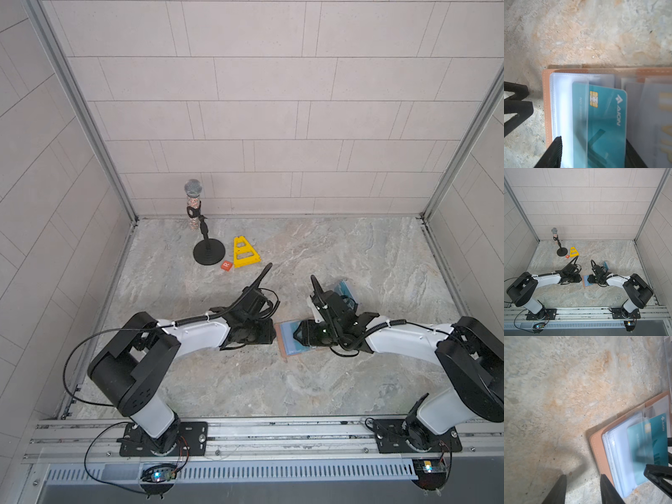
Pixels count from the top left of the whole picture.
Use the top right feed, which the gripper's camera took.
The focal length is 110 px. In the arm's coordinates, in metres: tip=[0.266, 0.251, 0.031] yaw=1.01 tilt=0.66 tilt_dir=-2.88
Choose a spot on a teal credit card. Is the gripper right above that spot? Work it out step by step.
Teal credit card: at (606, 127)
Where the gripper would land: (591, 141)
Offset right in the image ≈ 0.017 m
Offset up in the image ≈ 0.018 m
Image right, in the arm's axes = (cos(yaw), sin(yaw)) = (cos(1.01), sin(1.01)) = (0.532, 0.847)
Image up, in the arm's axes = (-sin(yaw), cos(yaw)) = (-0.847, 0.532)
Move = offset right · image right + offset up · image up = 0.017 · (0.532, 0.847) + 0.018 · (-0.847, 0.532) = (-0.006, 0.024) m
Target = tip + move = (0.266, 0.251) + (-0.006, 0.024) = (0.260, 0.275) m
Length of the move = √((-0.006)² + 0.024²) = 0.025 m
Lined up (within 0.02 m)? 0.025 ≥ 0.02, so no
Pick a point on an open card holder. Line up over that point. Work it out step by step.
Open card holder: at (546, 109)
Where the gripper would land: (591, 141)
Offset right in the image ≈ -0.074 m
Offset up in the image ≈ 0.009 m
Image right, in the arm's axes = (cos(yaw), sin(yaw)) = (cos(1.01), sin(1.01)) = (0.532, 0.847)
Image up, in the arm's axes = (-sin(yaw), cos(yaw)) = (-0.847, 0.532)
Move = offset right · image right + offset up · image up = -0.074 · (0.532, 0.847) + 0.009 · (-0.847, 0.532) = (-0.047, -0.058) m
Target = tip + move = (0.266, 0.251) + (-0.047, -0.058) = (0.219, 0.193) m
Length of the move = √((-0.047)² + (-0.058)²) = 0.075 m
Lined up before moving (within 0.02 m)? 0.075 ≥ 0.02, so no
